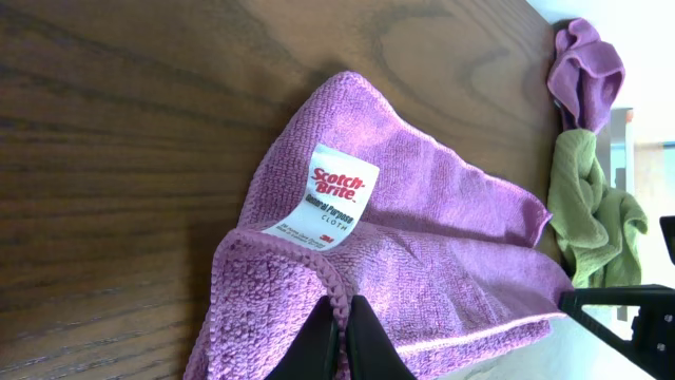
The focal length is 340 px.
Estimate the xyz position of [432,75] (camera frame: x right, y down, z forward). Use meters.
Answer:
(0.062, -0.077, 0.228)

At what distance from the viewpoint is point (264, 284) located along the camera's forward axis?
0.370ft

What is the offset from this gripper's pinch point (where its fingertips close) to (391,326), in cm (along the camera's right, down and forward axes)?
(2.4, 2.7, 5.6)

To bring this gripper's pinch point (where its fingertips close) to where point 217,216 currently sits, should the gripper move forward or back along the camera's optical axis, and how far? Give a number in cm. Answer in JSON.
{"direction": "forward", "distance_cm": 2.9}

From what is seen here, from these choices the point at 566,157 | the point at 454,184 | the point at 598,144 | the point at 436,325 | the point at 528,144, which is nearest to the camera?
the point at 436,325

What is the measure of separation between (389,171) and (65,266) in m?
0.140

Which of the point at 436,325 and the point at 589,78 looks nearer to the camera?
the point at 436,325

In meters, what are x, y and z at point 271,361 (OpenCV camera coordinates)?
(-0.023, 0.058, 0.116)

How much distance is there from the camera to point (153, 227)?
0.360ft

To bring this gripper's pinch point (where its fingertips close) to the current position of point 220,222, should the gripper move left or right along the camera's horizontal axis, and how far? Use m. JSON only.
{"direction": "left", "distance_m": 0.043}

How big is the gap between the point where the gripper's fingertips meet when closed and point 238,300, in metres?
0.036

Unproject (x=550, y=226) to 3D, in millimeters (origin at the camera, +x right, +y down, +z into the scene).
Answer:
(256, 44, 416)

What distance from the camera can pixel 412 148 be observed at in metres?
0.196

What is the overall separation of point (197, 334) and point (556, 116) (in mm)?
484

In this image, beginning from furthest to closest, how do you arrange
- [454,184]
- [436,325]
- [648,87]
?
[648,87]
[454,184]
[436,325]

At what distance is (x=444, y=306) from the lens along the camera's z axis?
17.7cm

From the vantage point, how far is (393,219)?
0.188 meters

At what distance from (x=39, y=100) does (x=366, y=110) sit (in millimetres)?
119

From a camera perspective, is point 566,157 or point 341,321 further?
point 566,157

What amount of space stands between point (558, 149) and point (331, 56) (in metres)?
0.366

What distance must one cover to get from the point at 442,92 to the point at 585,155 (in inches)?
12.44

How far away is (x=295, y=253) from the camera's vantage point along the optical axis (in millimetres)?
98

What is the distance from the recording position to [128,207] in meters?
0.105

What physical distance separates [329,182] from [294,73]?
5.0 centimetres

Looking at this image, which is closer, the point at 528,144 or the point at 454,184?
the point at 454,184

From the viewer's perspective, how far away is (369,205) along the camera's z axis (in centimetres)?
17.3

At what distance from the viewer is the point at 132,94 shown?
10.5 centimetres
